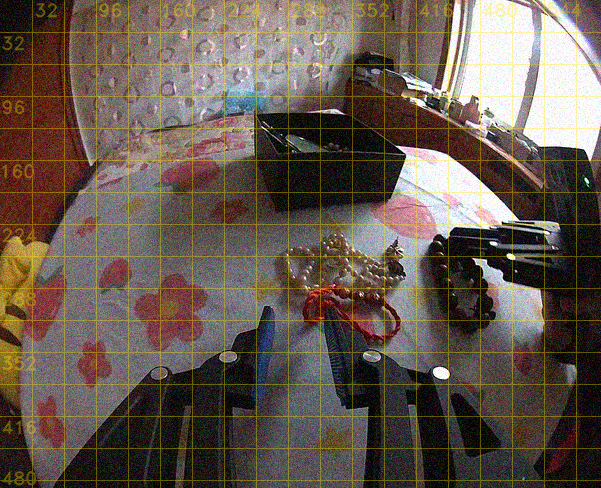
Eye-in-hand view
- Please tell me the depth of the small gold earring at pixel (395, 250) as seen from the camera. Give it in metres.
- Approximately 0.177 m.
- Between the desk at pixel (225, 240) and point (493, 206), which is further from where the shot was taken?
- Point (493, 206).
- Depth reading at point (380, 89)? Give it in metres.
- Approximately 1.444 m.
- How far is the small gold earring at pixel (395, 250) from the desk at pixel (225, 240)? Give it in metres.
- Approximately 0.136 m.
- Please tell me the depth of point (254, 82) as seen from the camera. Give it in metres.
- Approximately 1.529 m.
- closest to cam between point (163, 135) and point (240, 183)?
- Point (240, 183).
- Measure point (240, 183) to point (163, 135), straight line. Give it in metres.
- Approximately 1.180 m.
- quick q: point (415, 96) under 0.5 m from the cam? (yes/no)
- No.
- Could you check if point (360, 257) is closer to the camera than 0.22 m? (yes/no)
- Yes.
